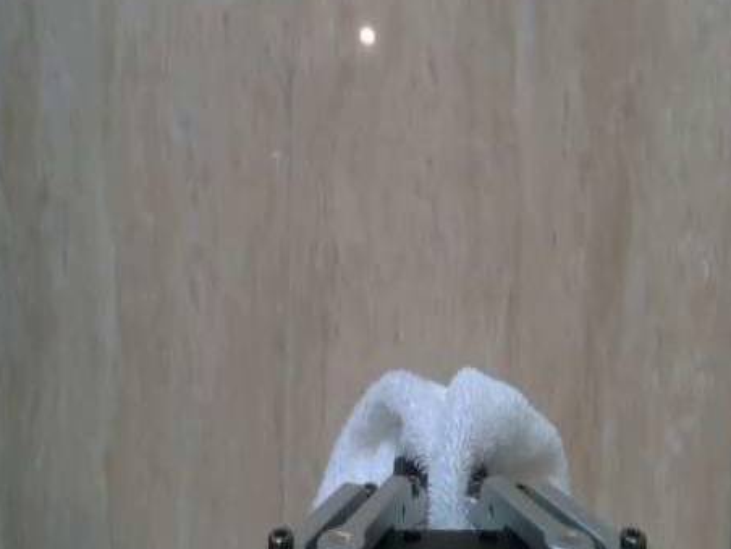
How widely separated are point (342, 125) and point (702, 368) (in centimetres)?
22.4

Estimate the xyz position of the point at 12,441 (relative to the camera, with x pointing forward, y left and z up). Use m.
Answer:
(0.309, 0.199, -0.071)

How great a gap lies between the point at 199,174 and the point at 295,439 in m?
0.12

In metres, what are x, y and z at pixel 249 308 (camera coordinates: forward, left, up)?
(0.294, 0.063, -0.014)

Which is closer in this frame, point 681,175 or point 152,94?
point 681,175

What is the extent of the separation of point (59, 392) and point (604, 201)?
1.031 ft

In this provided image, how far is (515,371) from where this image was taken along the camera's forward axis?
0.28m

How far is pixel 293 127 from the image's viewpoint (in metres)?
0.29

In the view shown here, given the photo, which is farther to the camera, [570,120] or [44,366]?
[44,366]

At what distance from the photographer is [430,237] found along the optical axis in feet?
0.93

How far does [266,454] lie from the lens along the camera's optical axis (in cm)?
29.5

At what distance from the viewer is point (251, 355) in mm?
295

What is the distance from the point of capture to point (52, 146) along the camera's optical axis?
11.95 inches

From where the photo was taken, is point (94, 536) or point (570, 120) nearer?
point (570, 120)

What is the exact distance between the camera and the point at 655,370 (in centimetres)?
27.5

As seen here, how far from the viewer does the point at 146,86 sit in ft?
0.98

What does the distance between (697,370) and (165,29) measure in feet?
1.07

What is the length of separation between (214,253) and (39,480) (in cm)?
14.1

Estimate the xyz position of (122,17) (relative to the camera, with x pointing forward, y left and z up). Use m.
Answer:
(0.298, 0.131, 0.105)

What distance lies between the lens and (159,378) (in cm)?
30.0

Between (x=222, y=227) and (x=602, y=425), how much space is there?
0.23m
